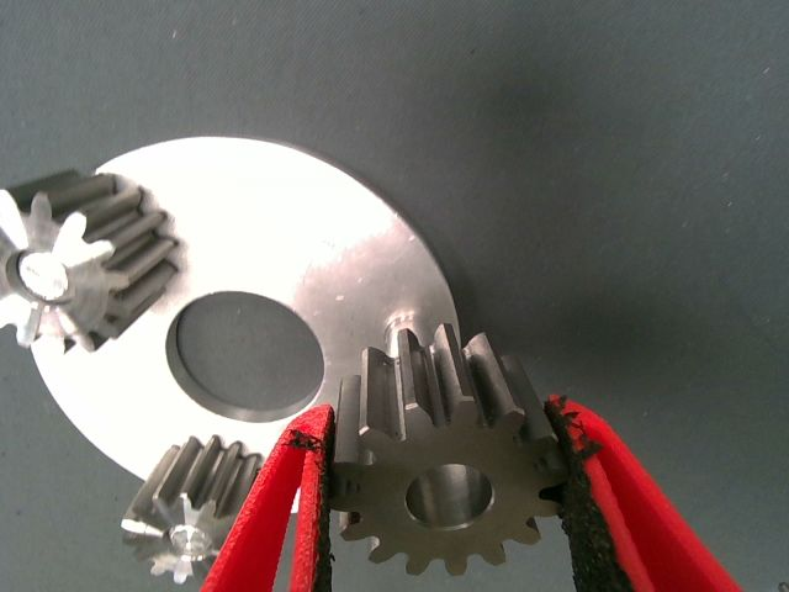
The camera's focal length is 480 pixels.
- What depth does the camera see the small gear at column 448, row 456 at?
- about 7.9cm
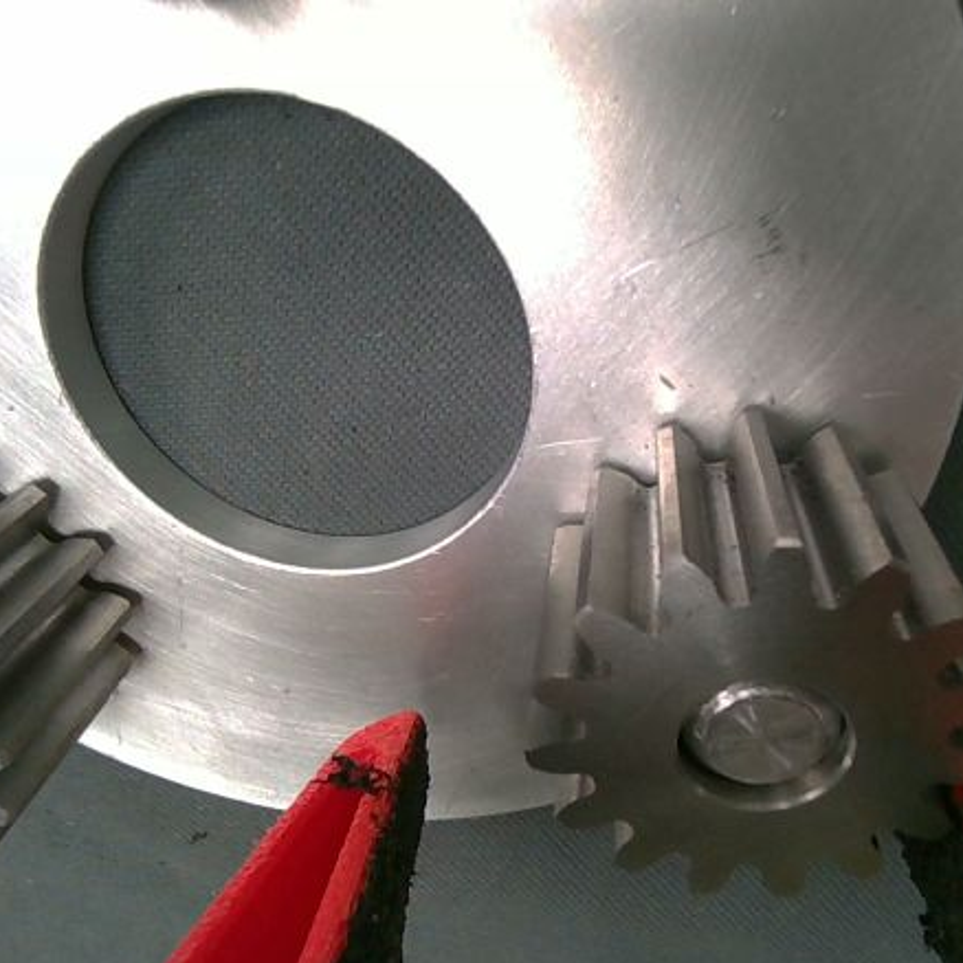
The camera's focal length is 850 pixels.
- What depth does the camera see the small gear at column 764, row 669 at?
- about 7.2cm
